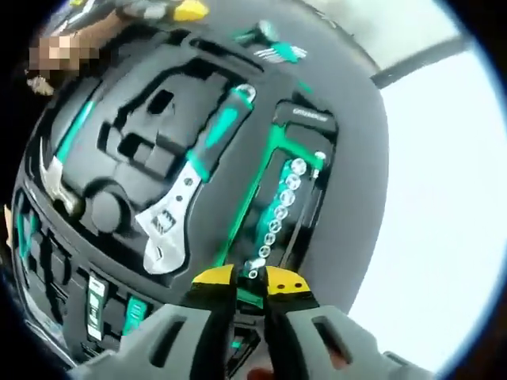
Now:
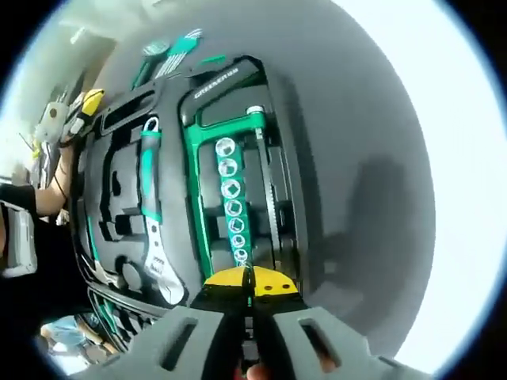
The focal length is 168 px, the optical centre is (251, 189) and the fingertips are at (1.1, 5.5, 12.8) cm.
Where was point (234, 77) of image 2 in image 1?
[322, 123]
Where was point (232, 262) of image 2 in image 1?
[251, 254]
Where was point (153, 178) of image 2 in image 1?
[225, 137]
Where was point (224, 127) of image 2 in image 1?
[298, 150]
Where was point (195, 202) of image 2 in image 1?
[250, 186]
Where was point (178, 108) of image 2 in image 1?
[276, 104]
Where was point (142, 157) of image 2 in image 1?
[224, 110]
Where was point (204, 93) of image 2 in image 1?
[300, 115]
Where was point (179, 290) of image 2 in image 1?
[177, 259]
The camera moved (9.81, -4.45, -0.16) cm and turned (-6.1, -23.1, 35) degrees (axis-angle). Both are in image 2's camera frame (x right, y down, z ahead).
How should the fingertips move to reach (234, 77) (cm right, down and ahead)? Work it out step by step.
In image 1: (322, 123)
Lens distortion: too large to triangulate
Estimated depth ≈ 14.0 cm
Right of the camera ≈ -1.8 cm
Down from the camera ≈ -11.2 cm
Offset = (right, down, depth) - fingertips = (-1.8, -11.2, 14.0) - (1.1, 5.5, 12.8) = (-2.9, -16.7, 1.2) cm
Would the fingertips close on that exact spot? no
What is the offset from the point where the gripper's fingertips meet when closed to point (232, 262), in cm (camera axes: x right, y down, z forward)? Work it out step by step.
In image 1: (251, 254)
Lens distortion: small
Without the rotation = (251, 254) rotated by (6.1, 23.1, -35) degrees = (354, 208)
Parallax in x = 354 - 232 = 122 px
Pixels from centre = 354 - 251 = 103 px
Depth = (focal length × move right - pixels from centre × move ahead) / parallax = (168 × 9.81 - 103 × (-0.16)) / 122 = (1648.08 - (-16.48)) / 122 = 1664.56 / 122 = 13.6 cm
Right of the camera ≈ -1.7 cm
Down from the camera ≈ 6.4 cm
Offset = (right, down, depth) - fingertips = (-1.7, 6.4, 13.6) - (1.1, 5.5, 12.8) = (-2.8, 0.9, 0.8) cm
Would the fingertips close on that exact spot? maybe
